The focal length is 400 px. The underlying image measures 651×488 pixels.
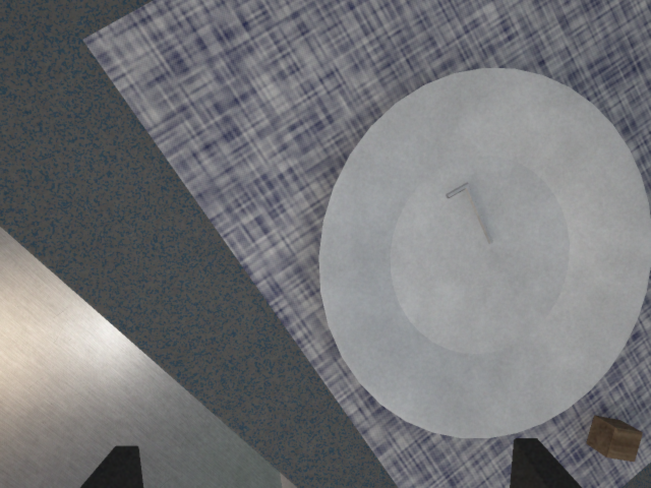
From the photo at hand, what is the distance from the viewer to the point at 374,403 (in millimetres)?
261

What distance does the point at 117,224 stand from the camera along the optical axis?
222 millimetres

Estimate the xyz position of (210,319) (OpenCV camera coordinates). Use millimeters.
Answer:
(-68, 45, 237)

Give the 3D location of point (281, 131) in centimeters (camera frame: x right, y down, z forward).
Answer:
(-2.6, -6.5, 23.5)

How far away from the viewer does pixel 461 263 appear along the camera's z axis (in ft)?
0.857

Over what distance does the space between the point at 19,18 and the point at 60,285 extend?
0.699 metres

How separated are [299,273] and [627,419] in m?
0.276

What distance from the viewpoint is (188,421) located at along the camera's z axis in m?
0.847

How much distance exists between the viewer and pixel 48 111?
211 mm

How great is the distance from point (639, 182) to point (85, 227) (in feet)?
1.116

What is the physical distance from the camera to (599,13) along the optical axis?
27.2cm

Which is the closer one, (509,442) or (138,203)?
(138,203)

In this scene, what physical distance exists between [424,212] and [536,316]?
0.110 m

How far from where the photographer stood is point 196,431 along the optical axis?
852 millimetres

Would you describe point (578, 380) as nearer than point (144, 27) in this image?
No

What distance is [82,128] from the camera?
0.215 m
